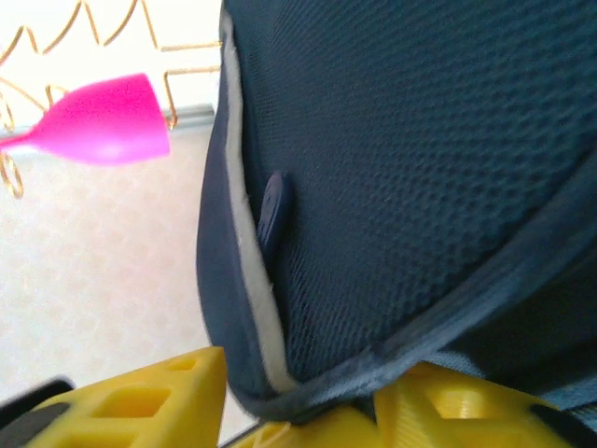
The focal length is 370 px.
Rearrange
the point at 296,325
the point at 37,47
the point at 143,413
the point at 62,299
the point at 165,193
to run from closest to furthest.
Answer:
the point at 143,413 < the point at 296,325 < the point at 37,47 < the point at 62,299 < the point at 165,193

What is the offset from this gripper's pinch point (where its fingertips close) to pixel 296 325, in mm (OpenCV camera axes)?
(-1, -10, 5)

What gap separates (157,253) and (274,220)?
611mm

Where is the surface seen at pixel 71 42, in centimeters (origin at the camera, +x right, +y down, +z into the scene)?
(-24.7, -20.1, 39.5)

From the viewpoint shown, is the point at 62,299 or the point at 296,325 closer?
the point at 296,325

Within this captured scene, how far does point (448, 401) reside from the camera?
0.071 m

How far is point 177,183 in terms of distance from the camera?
71.7cm

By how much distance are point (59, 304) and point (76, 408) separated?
2.087 ft

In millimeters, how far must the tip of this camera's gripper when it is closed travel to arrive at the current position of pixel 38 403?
89

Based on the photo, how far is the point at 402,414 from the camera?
6.9 centimetres

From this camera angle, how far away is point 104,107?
32.6cm

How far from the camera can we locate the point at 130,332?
1.995 feet

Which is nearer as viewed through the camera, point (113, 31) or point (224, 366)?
point (224, 366)

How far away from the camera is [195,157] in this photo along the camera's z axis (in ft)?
2.445

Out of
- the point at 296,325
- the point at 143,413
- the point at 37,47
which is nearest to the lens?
the point at 143,413

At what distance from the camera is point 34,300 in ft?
1.893

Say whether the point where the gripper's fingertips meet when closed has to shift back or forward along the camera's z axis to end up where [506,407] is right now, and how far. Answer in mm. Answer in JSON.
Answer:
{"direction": "back", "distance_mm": 30}

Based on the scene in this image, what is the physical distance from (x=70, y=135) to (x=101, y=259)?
14.40 inches

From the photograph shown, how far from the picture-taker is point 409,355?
71 mm

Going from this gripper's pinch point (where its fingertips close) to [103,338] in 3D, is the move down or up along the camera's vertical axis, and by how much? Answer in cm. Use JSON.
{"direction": "down", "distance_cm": 14.5}

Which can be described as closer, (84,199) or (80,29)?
(80,29)

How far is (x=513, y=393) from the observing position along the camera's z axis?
0.068m

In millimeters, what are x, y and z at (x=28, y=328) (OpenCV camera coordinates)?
(-418, 156, 563)

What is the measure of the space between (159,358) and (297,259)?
1.955 ft

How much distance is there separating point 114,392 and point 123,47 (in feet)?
1.505

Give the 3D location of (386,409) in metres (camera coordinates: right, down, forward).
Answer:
(0.019, 0.040, 0.080)

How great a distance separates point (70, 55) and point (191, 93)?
1.037 feet
